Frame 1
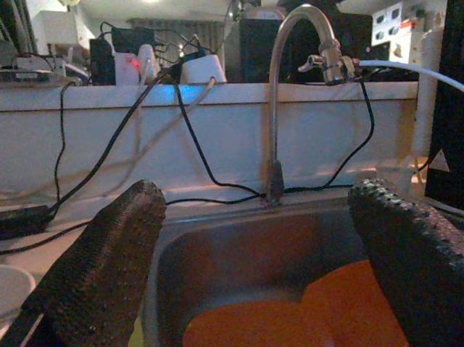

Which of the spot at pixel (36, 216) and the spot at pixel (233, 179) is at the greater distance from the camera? spot at pixel (233, 179)
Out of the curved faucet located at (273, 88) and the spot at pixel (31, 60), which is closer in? curved faucet located at (273, 88)
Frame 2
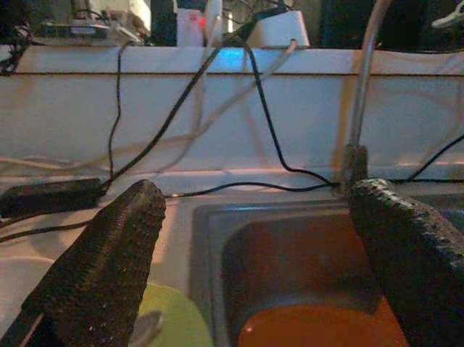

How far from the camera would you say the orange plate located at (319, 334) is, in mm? 398
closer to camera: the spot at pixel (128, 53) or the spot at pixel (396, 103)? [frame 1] spot at pixel (128, 53)
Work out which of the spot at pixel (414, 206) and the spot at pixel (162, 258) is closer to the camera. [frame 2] spot at pixel (414, 206)
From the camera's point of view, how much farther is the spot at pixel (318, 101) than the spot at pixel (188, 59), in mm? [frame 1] 86
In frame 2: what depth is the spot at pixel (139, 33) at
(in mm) 459
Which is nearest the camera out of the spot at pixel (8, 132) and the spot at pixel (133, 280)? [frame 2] spot at pixel (133, 280)
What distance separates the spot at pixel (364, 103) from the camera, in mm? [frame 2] 435
